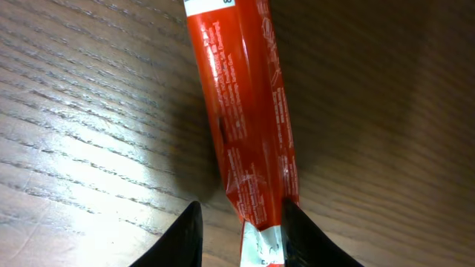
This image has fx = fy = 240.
From the wrist cam's viewpoint, getting the tool on the red packet @ (x=230, y=23) means going up.
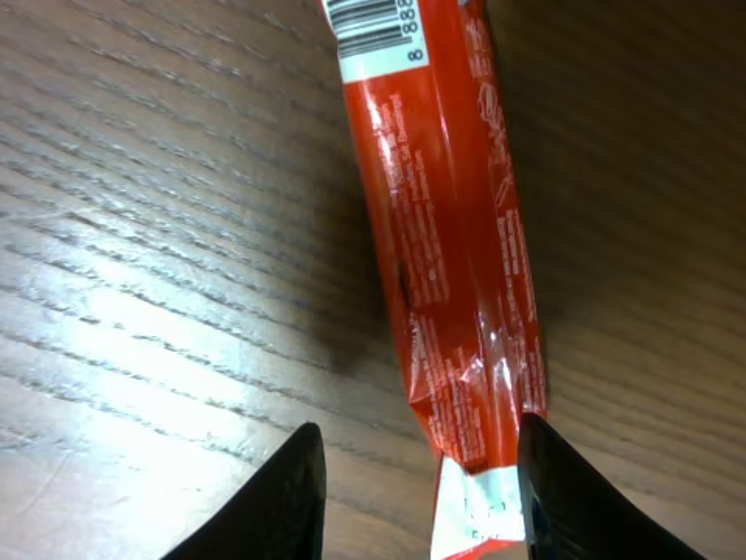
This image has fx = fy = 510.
From the wrist cam's viewpoint, getting the tool on the red packet @ (x=415, y=49) means going up.
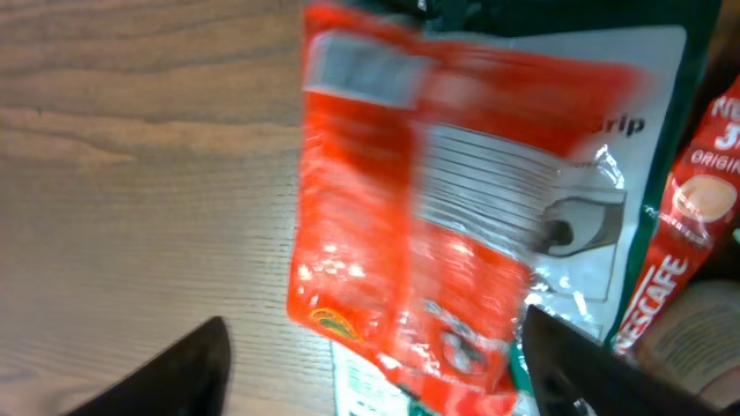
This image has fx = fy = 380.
From the wrist cam's viewpoint, getting the tool on the packet @ (x=700, y=206) means going up.
